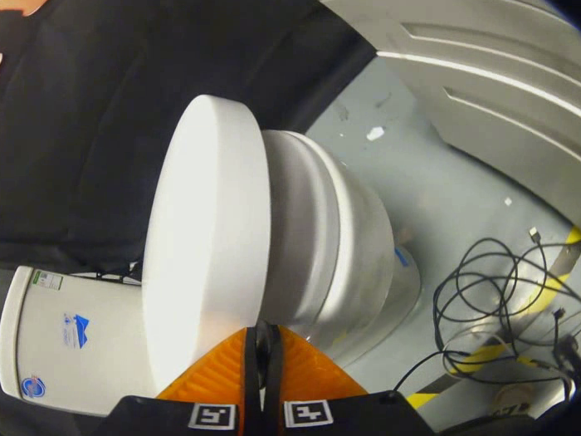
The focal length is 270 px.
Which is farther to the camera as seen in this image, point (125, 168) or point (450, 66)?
point (125, 168)

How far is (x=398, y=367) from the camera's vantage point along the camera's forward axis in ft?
1.838

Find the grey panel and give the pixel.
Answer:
(494, 80)

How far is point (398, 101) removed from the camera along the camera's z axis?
78.5 centimetres

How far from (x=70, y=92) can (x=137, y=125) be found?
301 millimetres

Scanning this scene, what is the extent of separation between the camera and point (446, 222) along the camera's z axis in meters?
0.612

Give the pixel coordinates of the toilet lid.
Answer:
[202, 237]

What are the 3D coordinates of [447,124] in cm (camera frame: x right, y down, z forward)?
(34.5, -22.8, 48.6)

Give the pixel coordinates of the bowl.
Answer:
[336,244]

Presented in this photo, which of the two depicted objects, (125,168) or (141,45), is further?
(125,168)

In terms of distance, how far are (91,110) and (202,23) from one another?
0.494m

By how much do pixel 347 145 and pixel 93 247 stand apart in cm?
129.1

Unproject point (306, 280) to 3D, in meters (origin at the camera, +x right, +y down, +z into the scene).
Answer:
(0.010, 0.042, 0.157)

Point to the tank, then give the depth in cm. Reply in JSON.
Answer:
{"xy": [75, 340], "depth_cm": 33.7}

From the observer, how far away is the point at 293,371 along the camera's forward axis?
0.098m

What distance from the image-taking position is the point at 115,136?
2.576 feet

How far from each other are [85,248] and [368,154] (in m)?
1.360

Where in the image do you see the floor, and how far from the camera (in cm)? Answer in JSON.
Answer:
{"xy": [443, 187], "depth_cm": 63.5}

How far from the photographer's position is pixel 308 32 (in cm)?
78.0

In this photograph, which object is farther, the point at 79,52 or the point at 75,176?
the point at 75,176

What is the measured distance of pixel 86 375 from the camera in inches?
11.73

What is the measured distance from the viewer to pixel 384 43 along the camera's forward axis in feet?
0.971
